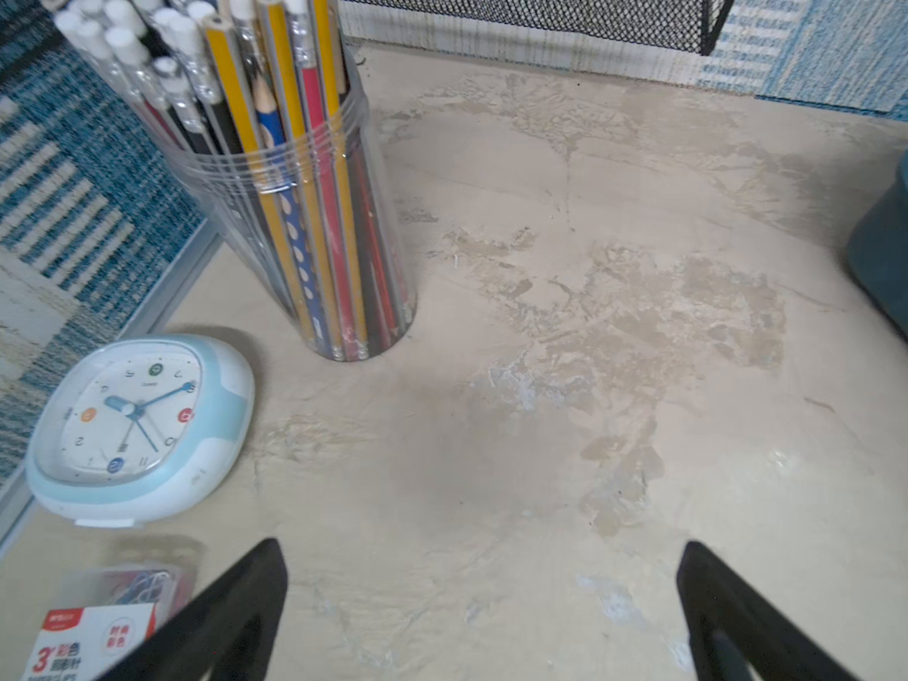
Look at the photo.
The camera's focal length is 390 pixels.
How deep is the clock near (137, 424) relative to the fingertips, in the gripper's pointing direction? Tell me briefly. Approximately 9.6 cm.
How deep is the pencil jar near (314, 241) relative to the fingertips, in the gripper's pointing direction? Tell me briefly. Approximately 9.9 cm.
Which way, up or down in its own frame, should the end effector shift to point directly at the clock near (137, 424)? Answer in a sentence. Move the gripper down.
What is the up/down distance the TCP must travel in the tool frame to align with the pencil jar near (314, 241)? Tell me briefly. Estimate: 4.9 cm up.
